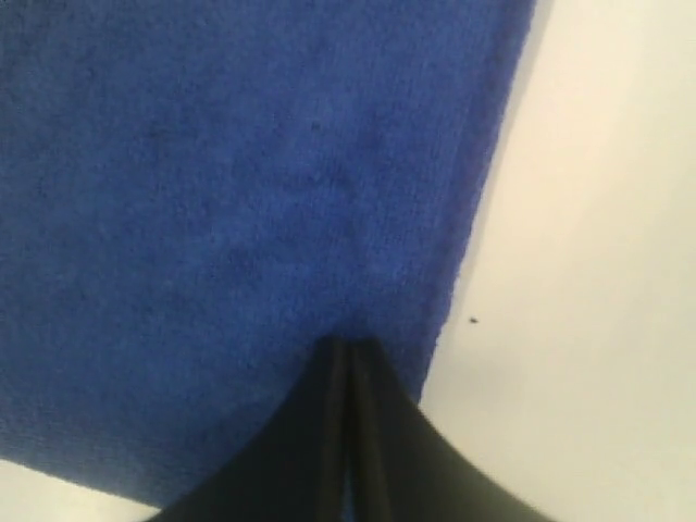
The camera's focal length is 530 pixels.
Along the camera's viewing axis, point (x=240, y=235) is one hundred nineteen millimetres out.
Between point (x=335, y=375) and point (x=122, y=296), the one lying at greater depth is point (x=122, y=296).
Measured from the camera, point (x=493, y=39) is one hundred four millimetres away.
Point (x=276, y=88) lies at roughly one hundred thirteen millimetres from the camera.
The camera is separated from point (x=471, y=203) by one hundred nine millimetres.
The distance of point (x=618, y=57) from point (x=276, y=88) is about sixty-six millimetres.
In the real scene, point (x=122, y=296) and point (x=493, y=39) are separated by ninety-eight millimetres, point to point.
